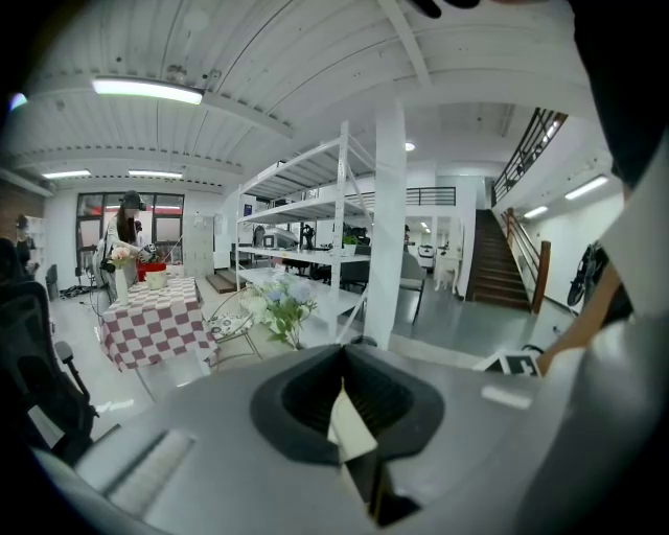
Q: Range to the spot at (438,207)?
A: about 5415 millimeters
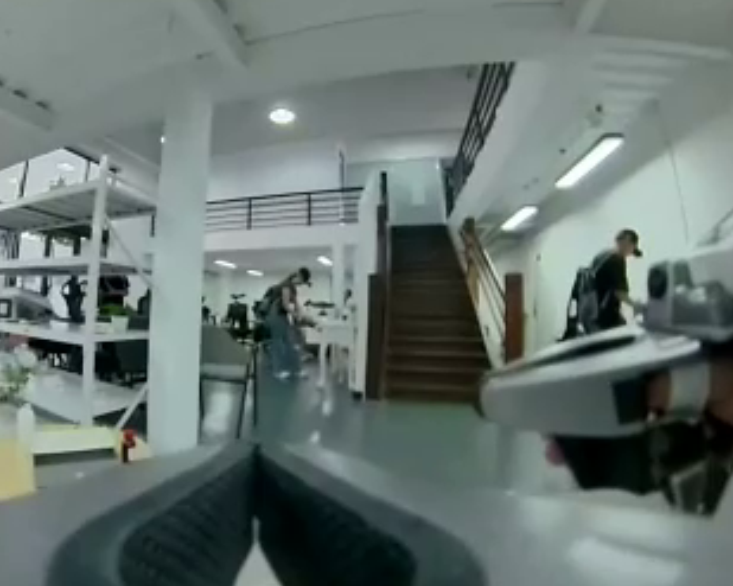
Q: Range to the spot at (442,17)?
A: about 1821 millimeters
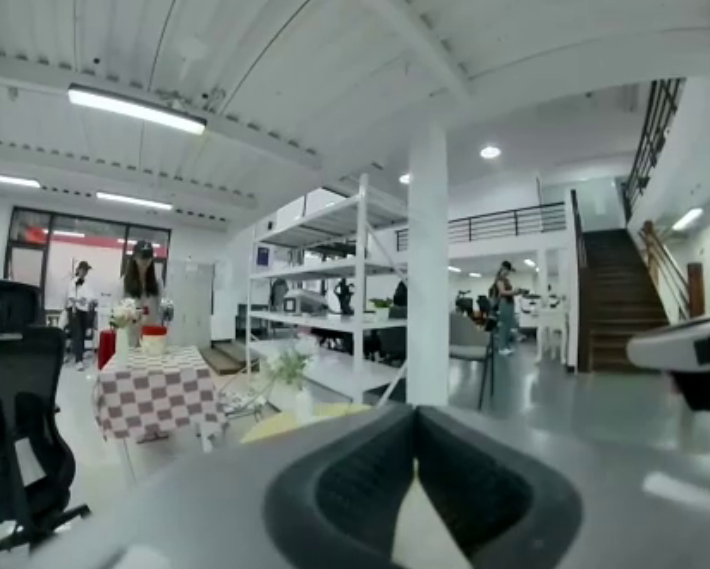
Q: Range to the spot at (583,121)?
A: about 4130 millimeters
